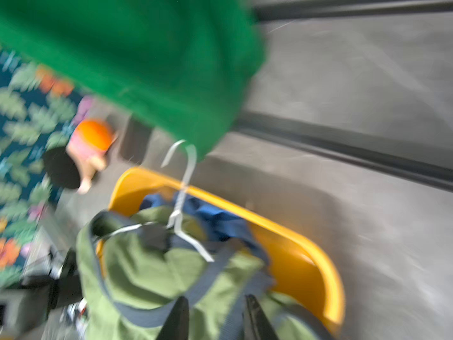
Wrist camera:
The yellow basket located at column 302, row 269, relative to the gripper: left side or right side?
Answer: The side of the gripper that the yellow basket located at column 302, row 269 is on is the right.
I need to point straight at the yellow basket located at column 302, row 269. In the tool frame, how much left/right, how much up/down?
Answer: To line the gripper up with the yellow basket located at column 302, row 269 in its own frame, it should move 11.0 cm right and 11.2 cm down.
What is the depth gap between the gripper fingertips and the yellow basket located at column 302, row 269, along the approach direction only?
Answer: Along where the gripper points, the separation between its tips and the yellow basket located at column 302, row 269 is 12.8 cm.
